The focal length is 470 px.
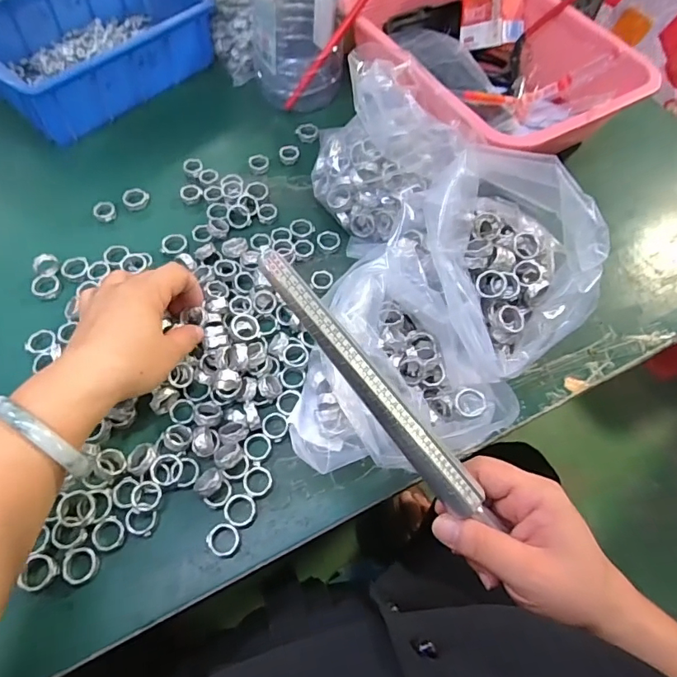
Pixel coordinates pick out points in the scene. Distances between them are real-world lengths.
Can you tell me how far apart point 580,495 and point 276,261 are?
3.529ft

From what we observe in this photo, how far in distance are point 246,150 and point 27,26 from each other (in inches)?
11.99

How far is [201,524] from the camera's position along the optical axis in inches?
12.84

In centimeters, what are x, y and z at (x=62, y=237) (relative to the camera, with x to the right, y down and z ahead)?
(-26.7, -9.7, 44.4)

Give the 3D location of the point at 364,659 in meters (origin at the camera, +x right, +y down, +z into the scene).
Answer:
(0.010, 0.137, 0.202)

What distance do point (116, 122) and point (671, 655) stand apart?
2.113 feet

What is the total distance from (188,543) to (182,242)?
265 millimetres

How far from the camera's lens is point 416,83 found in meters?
0.454

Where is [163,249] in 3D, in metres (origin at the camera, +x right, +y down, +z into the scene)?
(-0.163, -0.083, 0.433)

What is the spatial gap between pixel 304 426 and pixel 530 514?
0.524ft

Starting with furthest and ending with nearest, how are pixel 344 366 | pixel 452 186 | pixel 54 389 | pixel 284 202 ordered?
pixel 284 202, pixel 452 186, pixel 54 389, pixel 344 366

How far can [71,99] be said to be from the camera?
471 mm

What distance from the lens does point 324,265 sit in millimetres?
445

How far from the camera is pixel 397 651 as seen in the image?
20.1 cm

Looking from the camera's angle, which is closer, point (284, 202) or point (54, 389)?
point (54, 389)

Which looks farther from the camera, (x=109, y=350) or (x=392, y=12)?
(x=392, y=12)

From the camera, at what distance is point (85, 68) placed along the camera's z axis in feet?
1.531

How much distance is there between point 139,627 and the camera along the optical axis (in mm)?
295

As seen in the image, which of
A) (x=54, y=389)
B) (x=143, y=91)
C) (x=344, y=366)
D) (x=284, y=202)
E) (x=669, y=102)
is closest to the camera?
(x=344, y=366)

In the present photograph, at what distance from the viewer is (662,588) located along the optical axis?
1.004 metres

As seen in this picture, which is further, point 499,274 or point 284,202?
point 284,202

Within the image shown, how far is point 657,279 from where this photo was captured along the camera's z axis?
0.454 m

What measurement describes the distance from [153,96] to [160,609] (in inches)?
20.73
